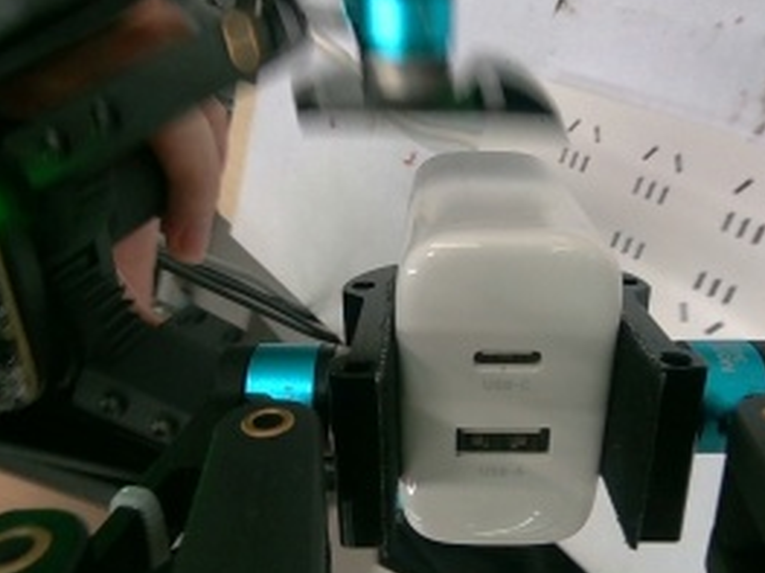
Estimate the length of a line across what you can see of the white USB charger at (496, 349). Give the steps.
Real size ≈ 3.0 cm
Opposite edges: (399, 349), (615, 349)
Size in the image = 615 - 399 = 216 px
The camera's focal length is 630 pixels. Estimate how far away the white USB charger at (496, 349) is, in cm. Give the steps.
Depth = focal length × real size / size in the image = 630 × 3.0 / 216 = 8.8 cm
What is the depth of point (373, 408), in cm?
7.9
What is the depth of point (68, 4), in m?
0.098
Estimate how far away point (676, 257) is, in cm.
25.9
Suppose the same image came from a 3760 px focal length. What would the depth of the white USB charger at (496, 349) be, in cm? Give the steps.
Depth = focal length × real size / size in the image = 3760 × 3.0 / 216 = 52.2 cm
